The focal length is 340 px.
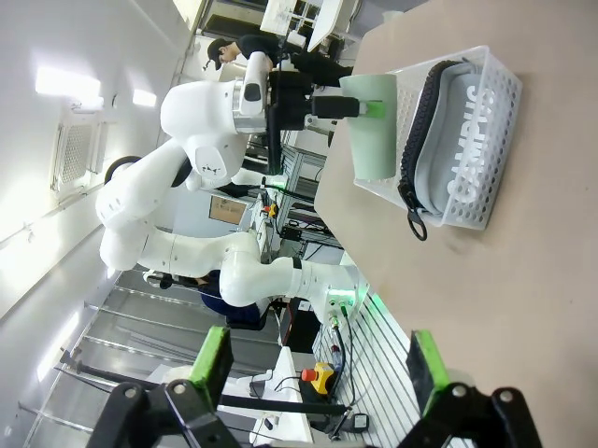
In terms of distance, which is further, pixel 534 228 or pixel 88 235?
pixel 88 235

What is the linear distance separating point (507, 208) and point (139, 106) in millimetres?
4132

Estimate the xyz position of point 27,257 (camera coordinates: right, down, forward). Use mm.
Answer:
(-2015, 194, 1928)

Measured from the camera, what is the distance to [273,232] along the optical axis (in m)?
2.26

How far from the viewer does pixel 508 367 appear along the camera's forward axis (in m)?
0.28

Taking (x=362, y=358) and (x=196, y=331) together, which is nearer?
(x=362, y=358)

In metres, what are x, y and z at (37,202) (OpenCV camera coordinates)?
(-1.939, -0.215, 1.974)

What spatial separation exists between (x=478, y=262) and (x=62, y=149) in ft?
9.12

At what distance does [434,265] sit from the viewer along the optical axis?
1.473 ft

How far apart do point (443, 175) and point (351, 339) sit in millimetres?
671

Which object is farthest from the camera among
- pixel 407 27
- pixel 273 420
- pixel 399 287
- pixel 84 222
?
pixel 84 222

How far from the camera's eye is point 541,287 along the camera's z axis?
0.27 m

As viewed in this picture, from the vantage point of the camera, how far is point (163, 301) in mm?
3743

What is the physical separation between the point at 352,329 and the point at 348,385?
0.528 feet

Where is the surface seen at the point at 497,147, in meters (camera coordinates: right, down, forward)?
(0.231, -0.097, 0.338)

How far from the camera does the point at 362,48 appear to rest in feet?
3.08

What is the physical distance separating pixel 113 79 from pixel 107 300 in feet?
7.94

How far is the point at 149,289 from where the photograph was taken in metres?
3.78

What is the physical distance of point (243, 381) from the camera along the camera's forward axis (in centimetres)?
121.3

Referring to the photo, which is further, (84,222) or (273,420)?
(84,222)

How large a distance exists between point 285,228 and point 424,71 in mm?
2090

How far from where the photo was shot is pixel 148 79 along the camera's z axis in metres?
3.58

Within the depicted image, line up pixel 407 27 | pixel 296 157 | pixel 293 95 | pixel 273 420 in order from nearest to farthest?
pixel 293 95, pixel 407 27, pixel 273 420, pixel 296 157
